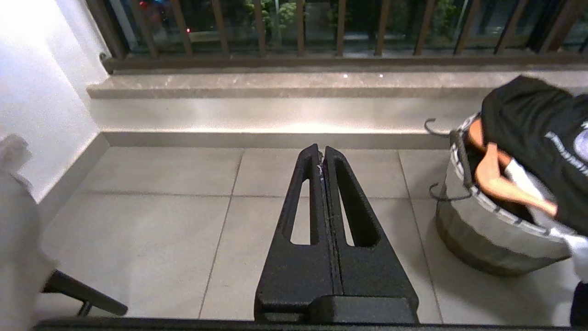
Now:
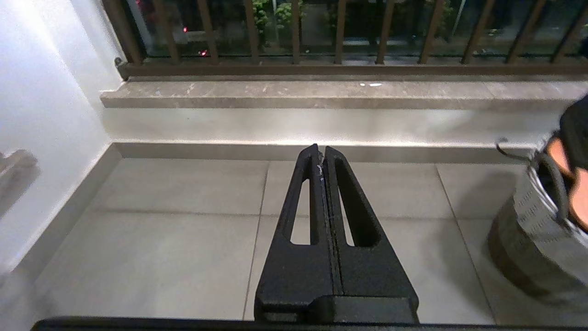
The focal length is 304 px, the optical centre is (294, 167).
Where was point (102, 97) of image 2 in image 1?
[88, 89]
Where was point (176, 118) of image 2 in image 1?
[156, 109]
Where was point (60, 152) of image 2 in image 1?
[50, 139]
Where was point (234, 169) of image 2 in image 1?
[211, 156]
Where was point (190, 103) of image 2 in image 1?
[168, 94]
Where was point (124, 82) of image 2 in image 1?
[109, 76]
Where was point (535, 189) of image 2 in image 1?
[454, 162]
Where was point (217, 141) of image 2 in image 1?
[195, 129]
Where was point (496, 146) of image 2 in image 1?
[452, 132]
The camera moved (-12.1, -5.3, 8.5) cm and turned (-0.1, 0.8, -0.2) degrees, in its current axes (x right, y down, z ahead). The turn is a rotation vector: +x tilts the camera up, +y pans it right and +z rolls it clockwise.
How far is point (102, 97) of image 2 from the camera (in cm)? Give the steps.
Match in image 1: (88, 89)
Lens distortion: small
Without the rotation = (88, 89) rotated by (0.1, -0.8, 0.2) degrees = (82, 87)
Disparity in x = 82 - 102 = -20 px
Pixels from centre = 82 - 294 = -212 px
Depth = (focal length · move right - pixels from centre · move ahead) / disparity = (304 · (-12.1) - (-212) · 8.5) / (-20) = (-3678.4 - (-1802)) / (-20) = -1876.4 / (-20) = 93.8 cm
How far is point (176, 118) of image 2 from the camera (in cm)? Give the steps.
Match in image 1: (156, 109)
Lens distortion: small
Without the rotation = (156, 109) rotated by (0.1, -0.8, 0.2) degrees = (151, 108)
Disparity in x = 151 - 176 = -25 px
Pixels from centre = 151 - 294 = -143 px
Depth = (focal length · move right - pixels from centre · move ahead) / disparity = (304 · (-12.1) - (-143) · 8.5) / (-25) = (-3678.4 - (-1215.5)) / (-25) = -2462.9 / (-25) = 98.5 cm
